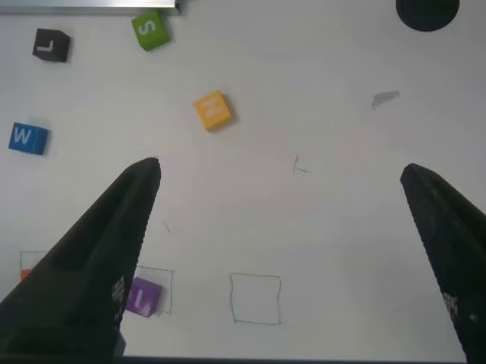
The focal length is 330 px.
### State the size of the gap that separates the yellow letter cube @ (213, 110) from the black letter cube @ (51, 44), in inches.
around 6 inches

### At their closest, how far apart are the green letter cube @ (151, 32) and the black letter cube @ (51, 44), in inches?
around 3 inches

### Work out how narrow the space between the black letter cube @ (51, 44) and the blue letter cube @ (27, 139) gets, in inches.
around 3 inches

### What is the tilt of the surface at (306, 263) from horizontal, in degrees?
around 0°

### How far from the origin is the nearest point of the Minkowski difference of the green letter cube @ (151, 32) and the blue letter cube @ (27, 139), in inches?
around 5 inches

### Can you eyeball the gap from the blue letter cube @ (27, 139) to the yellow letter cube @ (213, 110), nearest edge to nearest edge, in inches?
around 7 inches

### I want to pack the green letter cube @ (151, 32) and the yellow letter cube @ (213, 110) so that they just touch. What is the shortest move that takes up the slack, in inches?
around 3 inches

